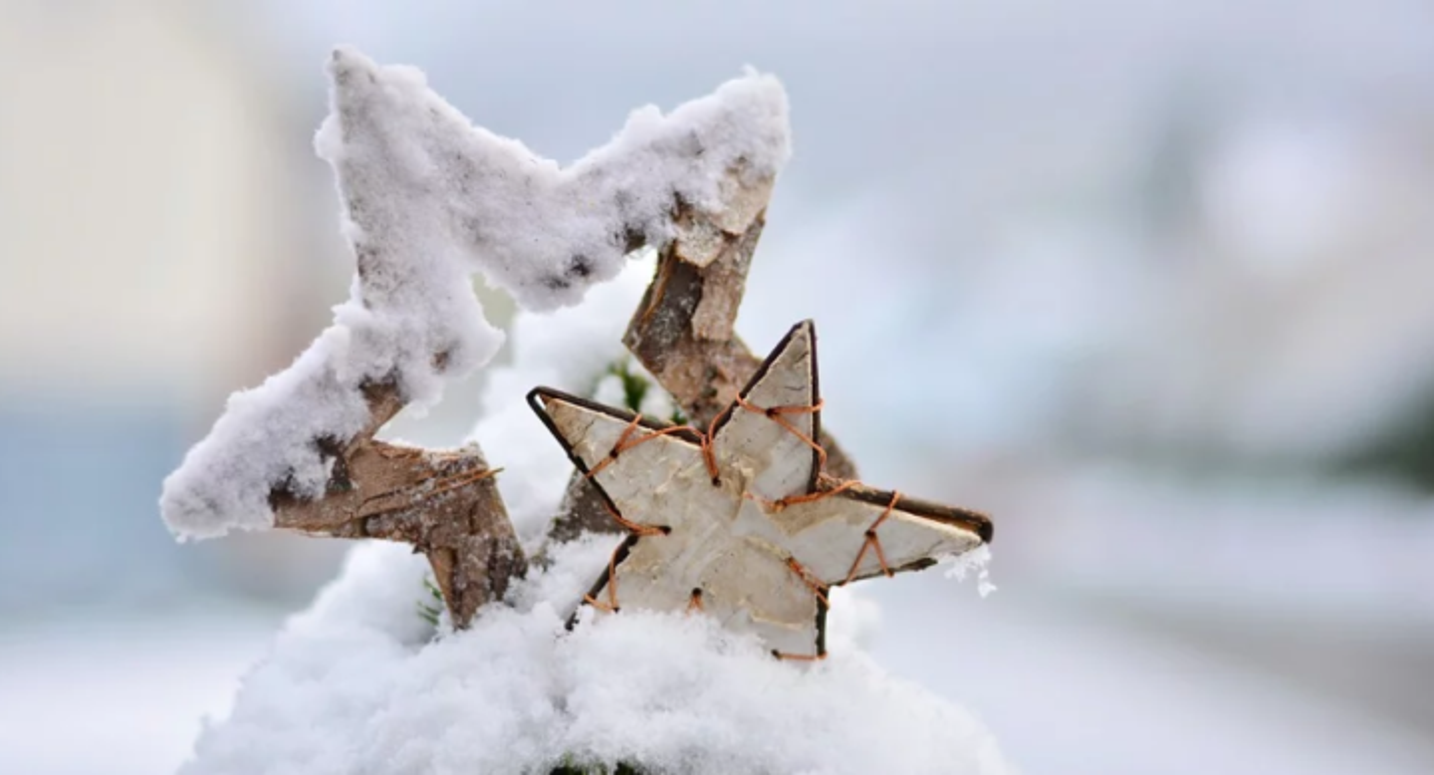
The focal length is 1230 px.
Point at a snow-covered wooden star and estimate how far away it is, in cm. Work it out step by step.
Location: (745, 509)
Endpoints: (534, 409), (988, 540)
Span in pixels = sqrt((988 - 534)**2 + (540 - 409)**2) = 473 px
Real span ~ 10.0 cm
Depth = focal length * real span / span in pixels = 1230 * 10.0 / 473 = 26.0 cm
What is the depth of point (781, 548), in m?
0.263
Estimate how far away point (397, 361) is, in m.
0.247
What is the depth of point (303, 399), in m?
0.242
